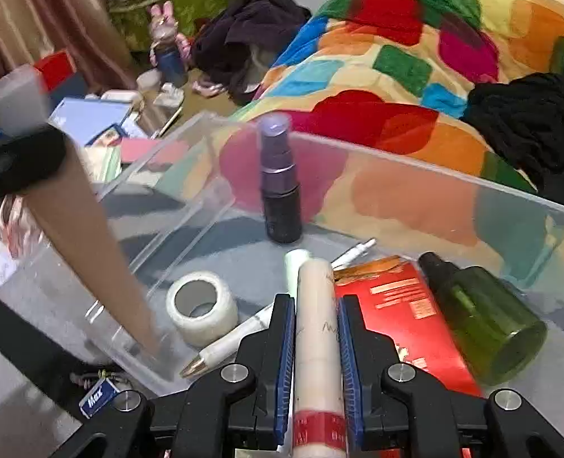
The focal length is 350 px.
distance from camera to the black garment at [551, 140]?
about 384 mm

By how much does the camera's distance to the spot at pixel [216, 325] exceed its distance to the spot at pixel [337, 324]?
about 71 mm

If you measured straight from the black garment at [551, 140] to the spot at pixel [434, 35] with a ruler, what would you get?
about 305 mm

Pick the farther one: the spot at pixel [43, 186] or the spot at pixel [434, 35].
the spot at pixel [434, 35]

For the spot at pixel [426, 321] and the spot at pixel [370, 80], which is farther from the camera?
the spot at pixel [370, 80]

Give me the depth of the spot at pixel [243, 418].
about 69 mm

